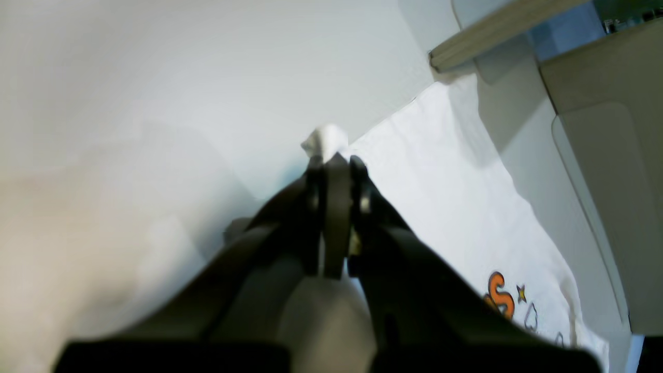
Input: how far away is point (x=114, y=88) from the camera in this shot
Answer in meters.
Output: Approx. 0.167 meters
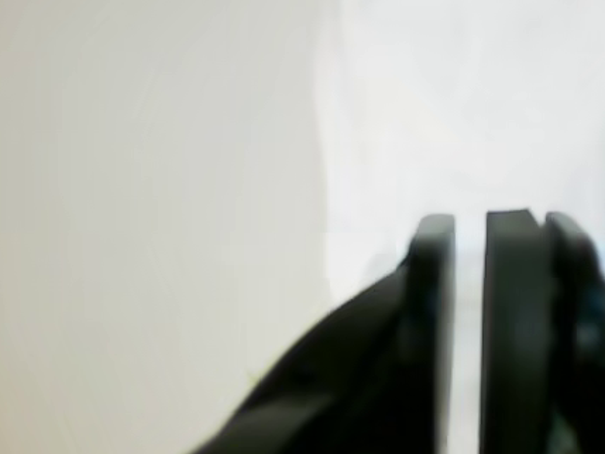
Input: how far away is point (x=30, y=105) from the camera in this shot
Answer in meters.
Output: Approx. 0.256 meters
